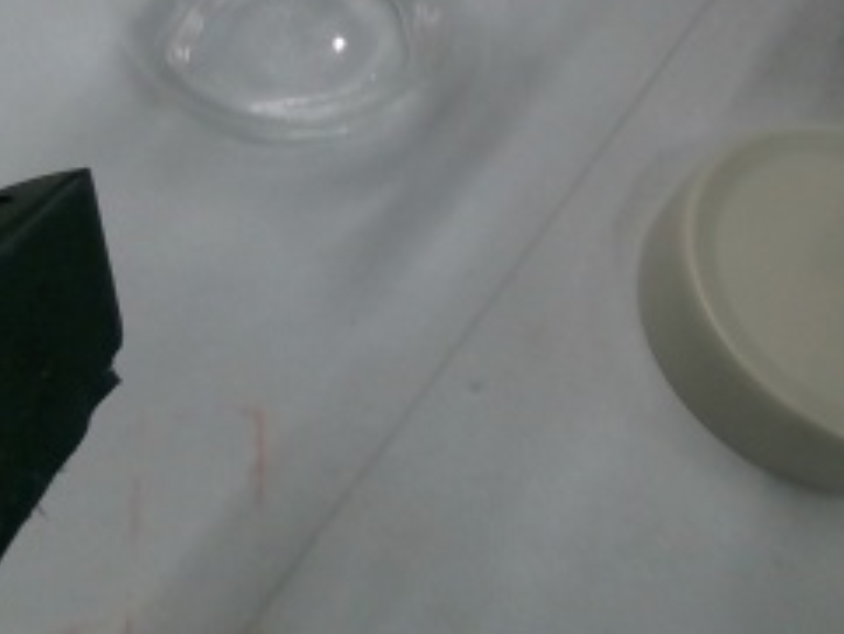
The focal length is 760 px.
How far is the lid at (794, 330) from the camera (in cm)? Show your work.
True span ≈ 7.7 cm
Endpoints: (776, 135), (809, 484)
Span in pixels = √((809 - 776)² + (484 - 135)²) = 351 px
Depth = focal length × true span / span in pixels = 760 × 7.7 / 351 = 16.7 cm
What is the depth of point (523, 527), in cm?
14.6
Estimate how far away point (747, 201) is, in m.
0.166
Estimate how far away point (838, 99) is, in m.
0.211
